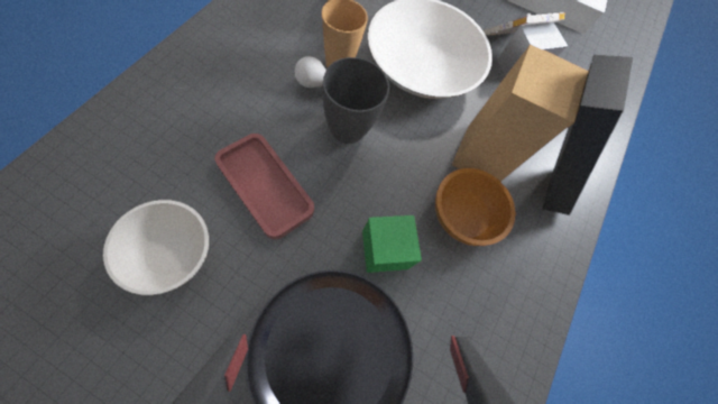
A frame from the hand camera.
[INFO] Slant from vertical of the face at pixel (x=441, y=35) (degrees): 52 deg
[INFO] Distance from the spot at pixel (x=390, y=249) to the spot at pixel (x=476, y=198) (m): 0.144 metres
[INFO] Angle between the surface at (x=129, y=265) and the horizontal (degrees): 54 deg
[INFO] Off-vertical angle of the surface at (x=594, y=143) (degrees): 0 deg
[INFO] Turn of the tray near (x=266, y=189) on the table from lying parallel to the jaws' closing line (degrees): 52 deg
